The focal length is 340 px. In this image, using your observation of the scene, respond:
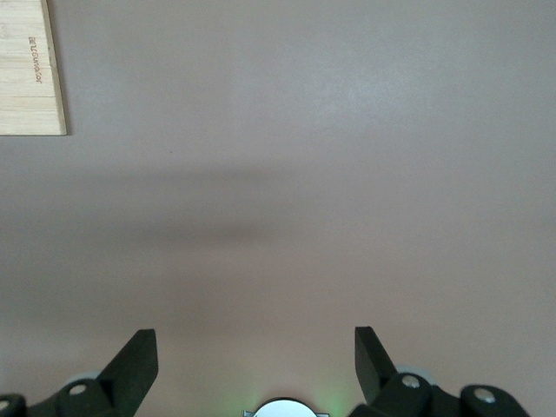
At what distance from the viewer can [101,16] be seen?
1.778 feet

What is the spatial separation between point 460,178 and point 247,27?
43.5 centimetres

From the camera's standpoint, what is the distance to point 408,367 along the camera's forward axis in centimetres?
66.5

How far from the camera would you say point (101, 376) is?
11.4 centimetres

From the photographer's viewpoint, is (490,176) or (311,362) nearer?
(490,176)

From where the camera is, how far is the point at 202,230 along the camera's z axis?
2.038 feet

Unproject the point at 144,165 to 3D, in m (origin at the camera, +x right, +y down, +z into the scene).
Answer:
(-0.242, -0.079, 0.597)

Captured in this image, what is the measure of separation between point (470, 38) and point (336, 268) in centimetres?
43.7

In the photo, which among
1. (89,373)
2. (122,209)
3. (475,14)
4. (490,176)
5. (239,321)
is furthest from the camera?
(89,373)

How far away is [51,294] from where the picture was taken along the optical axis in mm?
669

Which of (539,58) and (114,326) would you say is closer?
(539,58)

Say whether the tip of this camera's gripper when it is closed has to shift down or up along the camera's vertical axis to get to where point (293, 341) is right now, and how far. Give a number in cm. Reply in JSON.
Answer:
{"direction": "down", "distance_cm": 20.3}

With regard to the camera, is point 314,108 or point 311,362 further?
point 311,362

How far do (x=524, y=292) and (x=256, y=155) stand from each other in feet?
1.816

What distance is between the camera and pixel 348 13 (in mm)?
522

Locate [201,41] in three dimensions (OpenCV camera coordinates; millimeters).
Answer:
(-127, -274, 543)

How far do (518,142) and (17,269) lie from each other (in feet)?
3.119

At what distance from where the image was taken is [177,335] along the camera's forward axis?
67.7 centimetres

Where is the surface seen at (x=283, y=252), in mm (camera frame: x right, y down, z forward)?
(6, 79, 623)

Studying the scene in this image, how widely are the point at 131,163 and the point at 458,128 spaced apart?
566mm

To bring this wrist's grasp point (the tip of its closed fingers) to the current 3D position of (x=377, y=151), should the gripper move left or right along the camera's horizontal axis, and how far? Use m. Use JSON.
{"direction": "right", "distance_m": 0.176}

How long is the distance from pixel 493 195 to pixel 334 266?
0.304m

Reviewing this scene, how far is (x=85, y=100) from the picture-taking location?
1.887 feet

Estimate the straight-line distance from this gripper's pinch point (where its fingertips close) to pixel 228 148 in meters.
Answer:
0.458

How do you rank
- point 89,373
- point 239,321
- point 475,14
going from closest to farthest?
point 475,14, point 239,321, point 89,373

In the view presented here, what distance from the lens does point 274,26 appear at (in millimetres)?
532

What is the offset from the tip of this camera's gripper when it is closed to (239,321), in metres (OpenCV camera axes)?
(-0.070, 0.161, 0.499)
